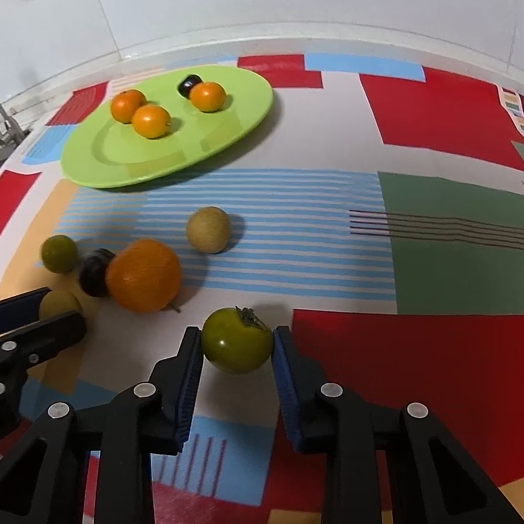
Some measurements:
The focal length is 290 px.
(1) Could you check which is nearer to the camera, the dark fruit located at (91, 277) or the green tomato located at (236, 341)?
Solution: the green tomato
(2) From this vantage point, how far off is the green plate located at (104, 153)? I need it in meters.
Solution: 0.253 meters
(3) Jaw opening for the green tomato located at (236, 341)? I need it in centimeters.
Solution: 2.8 centimeters
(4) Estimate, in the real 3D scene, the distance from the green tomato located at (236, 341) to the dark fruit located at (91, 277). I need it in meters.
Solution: 0.094 meters
